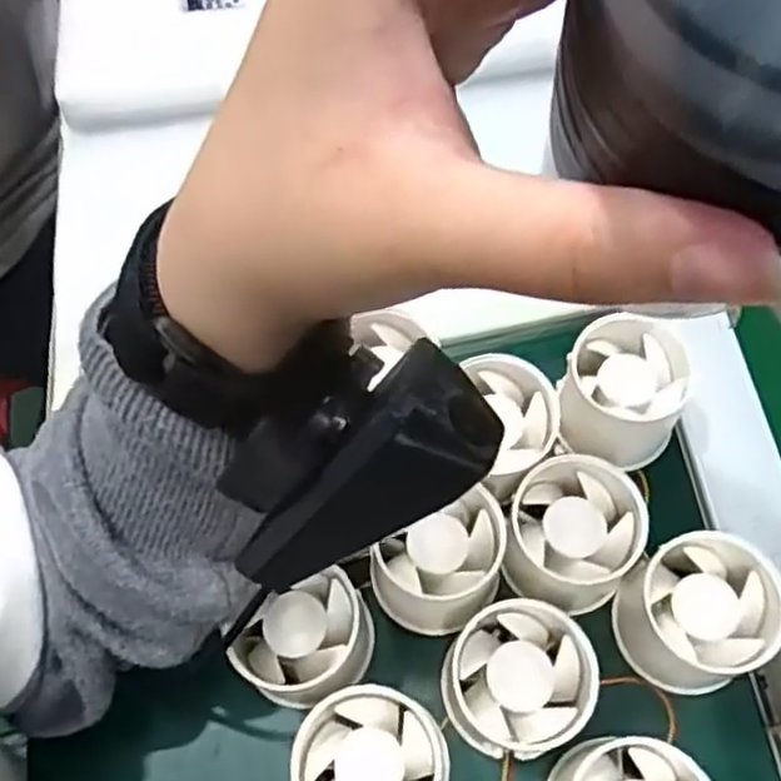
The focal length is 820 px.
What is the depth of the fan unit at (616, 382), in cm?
36.1
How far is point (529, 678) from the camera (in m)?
0.288
